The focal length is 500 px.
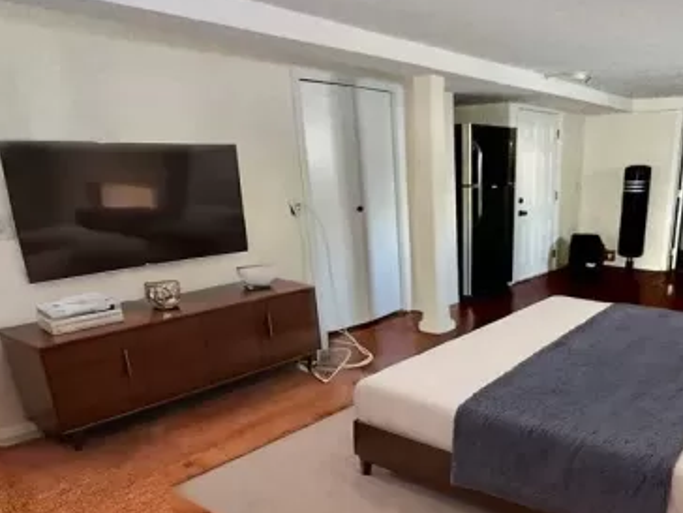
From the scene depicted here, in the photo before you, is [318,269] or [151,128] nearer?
[151,128]

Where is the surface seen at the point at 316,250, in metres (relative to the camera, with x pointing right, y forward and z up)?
(-0.14, 4.17, 0.03)

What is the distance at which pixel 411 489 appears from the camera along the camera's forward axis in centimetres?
218

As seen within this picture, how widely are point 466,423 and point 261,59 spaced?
2.88 metres

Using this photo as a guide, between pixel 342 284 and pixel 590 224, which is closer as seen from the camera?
pixel 342 284

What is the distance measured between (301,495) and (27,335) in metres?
1.63

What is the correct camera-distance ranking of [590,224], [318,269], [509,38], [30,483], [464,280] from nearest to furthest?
[30,483] < [509,38] < [318,269] < [464,280] < [590,224]

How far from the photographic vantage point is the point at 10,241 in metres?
3.06

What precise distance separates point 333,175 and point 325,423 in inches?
82.1

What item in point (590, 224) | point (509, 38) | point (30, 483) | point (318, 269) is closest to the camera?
point (30, 483)

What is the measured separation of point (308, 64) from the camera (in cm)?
381

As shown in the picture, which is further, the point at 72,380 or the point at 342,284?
the point at 342,284

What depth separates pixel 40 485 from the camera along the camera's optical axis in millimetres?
2594

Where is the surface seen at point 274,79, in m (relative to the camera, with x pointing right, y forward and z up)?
(-0.39, 3.81, 1.21)

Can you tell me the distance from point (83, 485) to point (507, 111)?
4717 mm

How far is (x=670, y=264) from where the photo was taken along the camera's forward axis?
5597 mm

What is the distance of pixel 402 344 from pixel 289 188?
147 centimetres

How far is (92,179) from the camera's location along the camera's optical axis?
3.18 m

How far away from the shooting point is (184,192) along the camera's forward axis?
137 inches

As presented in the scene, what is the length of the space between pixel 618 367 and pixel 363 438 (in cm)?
120

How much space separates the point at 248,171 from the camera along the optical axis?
12.3 ft

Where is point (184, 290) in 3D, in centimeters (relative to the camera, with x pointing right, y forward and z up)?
(-96, 362, -24)

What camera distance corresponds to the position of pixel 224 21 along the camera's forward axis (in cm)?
272
